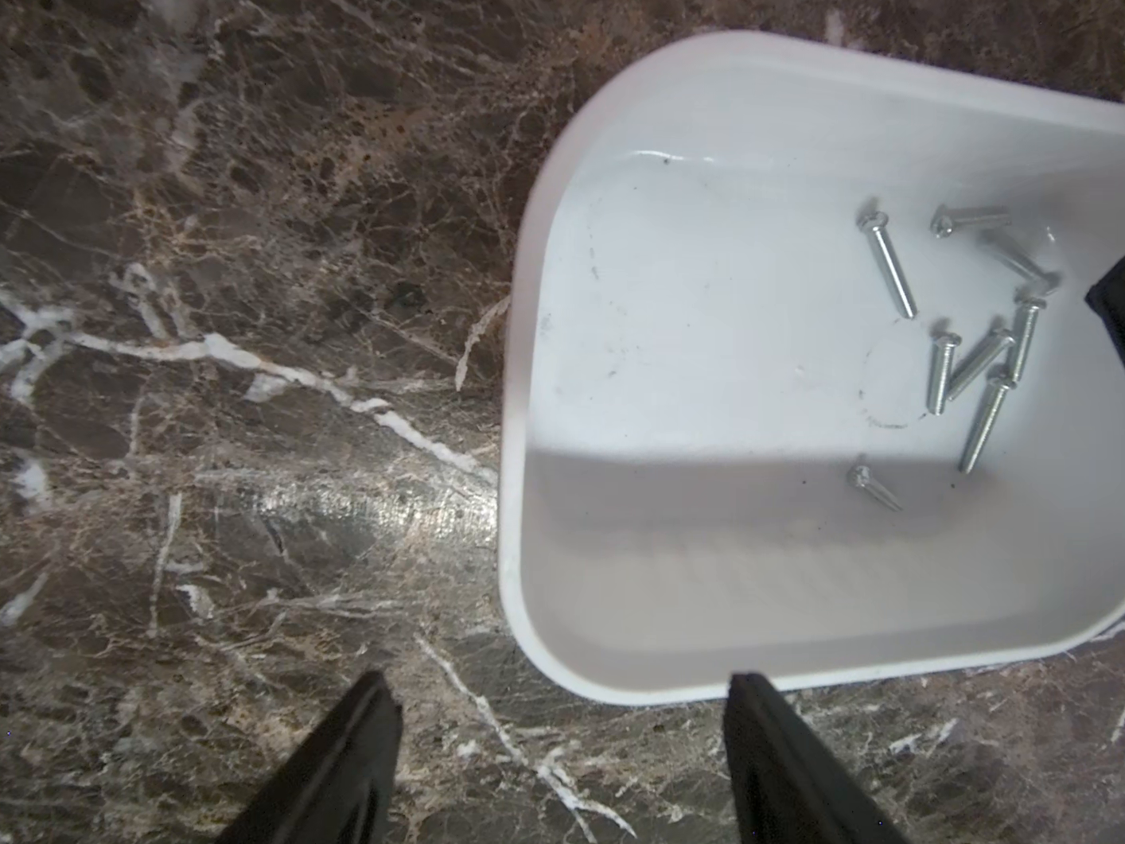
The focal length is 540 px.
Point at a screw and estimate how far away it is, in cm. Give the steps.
Location: (874, 225)
Edges: (869, 214), (916, 311)
Size in pixels = √((916 - 869)² + (311 - 214)²) = 108 px
True size ≈ 4.1 cm
Depth = focal length × true size / size in pixels = 540 × 4.1 / 108 = 20.5 cm
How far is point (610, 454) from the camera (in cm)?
19.5
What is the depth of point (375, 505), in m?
0.184
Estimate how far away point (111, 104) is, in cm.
13.6
